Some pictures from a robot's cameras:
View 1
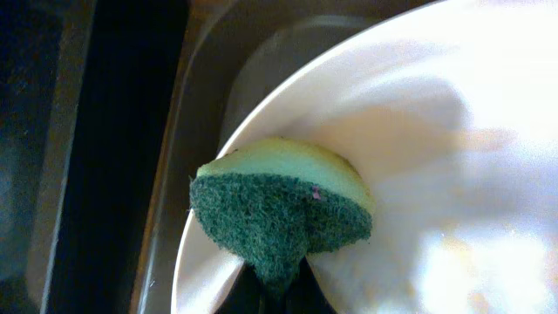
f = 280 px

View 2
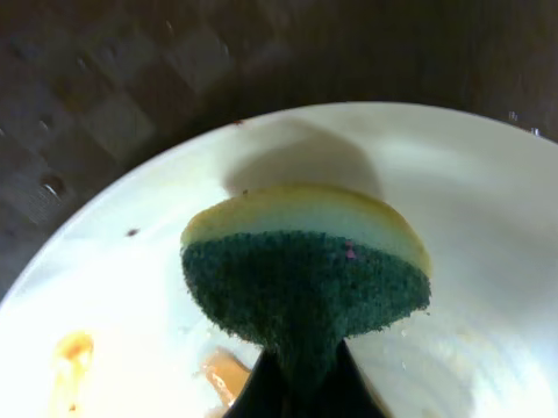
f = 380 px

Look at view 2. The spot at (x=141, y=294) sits 91 mm from the camera.
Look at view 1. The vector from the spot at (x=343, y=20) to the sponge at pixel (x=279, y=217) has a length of 70 mm.
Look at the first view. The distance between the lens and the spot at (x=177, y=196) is 129 mm.
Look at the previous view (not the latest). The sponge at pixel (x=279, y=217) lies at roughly 79 mm from the camera.
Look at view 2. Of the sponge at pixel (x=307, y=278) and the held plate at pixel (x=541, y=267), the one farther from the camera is the held plate.
